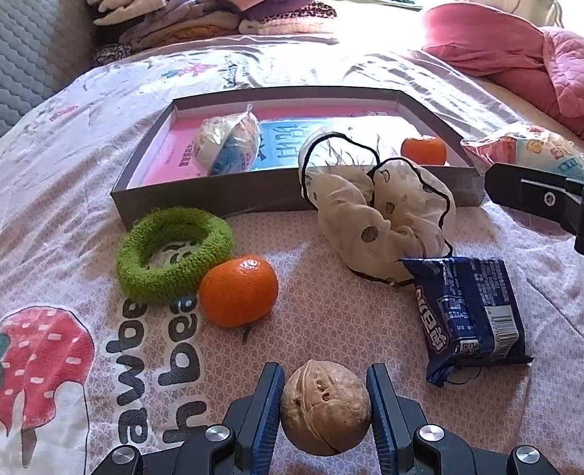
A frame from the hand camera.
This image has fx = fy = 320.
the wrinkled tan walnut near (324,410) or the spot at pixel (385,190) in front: The wrinkled tan walnut near (324,410)
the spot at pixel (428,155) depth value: 248 mm
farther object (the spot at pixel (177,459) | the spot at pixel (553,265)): The spot at pixel (553,265)
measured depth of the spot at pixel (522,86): 621 mm
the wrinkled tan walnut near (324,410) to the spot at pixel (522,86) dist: 925 mm
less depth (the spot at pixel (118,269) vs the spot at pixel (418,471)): The spot at pixel (418,471)
